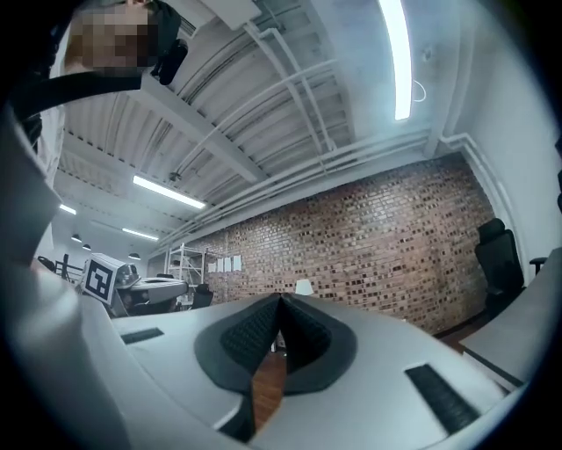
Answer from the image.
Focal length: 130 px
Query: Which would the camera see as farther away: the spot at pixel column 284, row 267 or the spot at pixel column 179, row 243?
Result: the spot at pixel column 179, row 243
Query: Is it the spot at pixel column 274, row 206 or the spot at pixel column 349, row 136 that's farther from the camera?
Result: the spot at pixel column 274, row 206
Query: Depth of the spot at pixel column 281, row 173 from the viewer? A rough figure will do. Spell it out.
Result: one hundred seventy-six centimetres
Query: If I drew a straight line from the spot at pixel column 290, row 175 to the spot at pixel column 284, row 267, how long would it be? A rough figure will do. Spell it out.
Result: one hundred forty-seven centimetres
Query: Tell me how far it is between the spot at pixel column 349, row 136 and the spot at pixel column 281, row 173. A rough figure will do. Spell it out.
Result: one hundred fourteen centimetres
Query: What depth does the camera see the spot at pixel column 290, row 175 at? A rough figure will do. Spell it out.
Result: two hundred ten centimetres
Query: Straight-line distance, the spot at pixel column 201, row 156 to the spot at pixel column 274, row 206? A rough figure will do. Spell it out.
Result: one hundred forty-three centimetres
